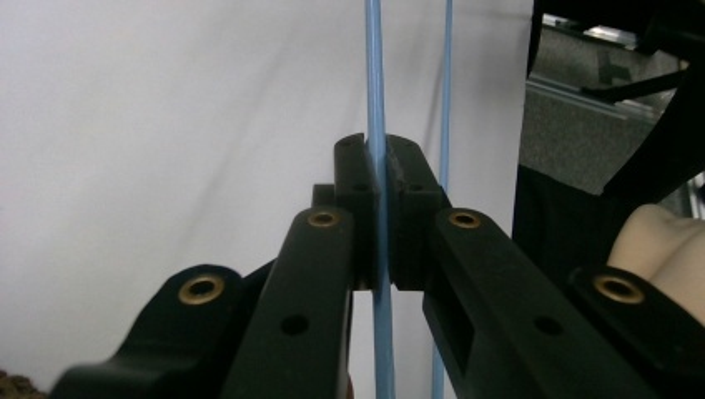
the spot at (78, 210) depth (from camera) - 9.9 in
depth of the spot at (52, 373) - 8.0 in
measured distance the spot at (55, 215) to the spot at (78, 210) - 0.6 in
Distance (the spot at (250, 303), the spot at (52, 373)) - 8.7 in
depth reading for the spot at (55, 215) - 9.7 in
